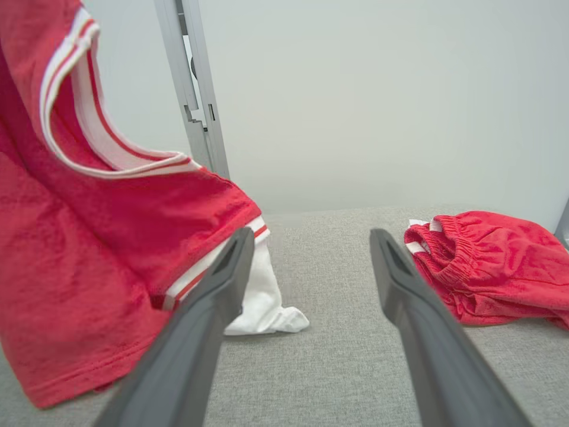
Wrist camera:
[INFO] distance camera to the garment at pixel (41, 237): 20.4 cm.
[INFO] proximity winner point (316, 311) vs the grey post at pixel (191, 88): Point (316, 311).
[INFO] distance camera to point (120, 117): 66.7 cm.
